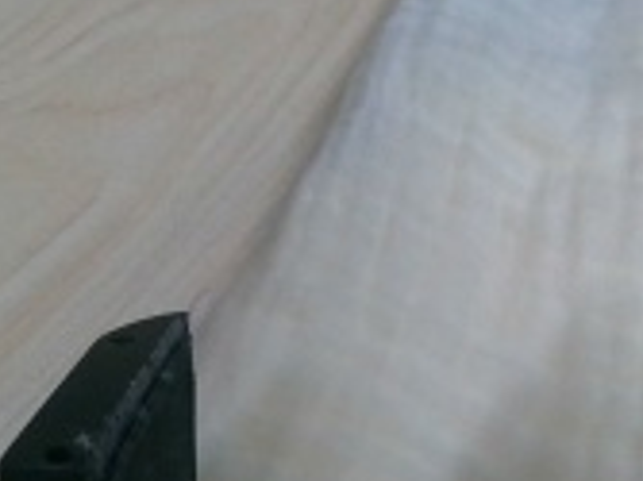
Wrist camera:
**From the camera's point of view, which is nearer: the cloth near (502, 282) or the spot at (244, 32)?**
The cloth near (502, 282).

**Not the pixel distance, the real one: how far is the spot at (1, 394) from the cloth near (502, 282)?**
About 8.8 cm.

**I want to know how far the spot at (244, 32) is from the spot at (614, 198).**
About 8.2 cm.

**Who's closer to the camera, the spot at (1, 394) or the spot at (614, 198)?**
The spot at (1, 394).

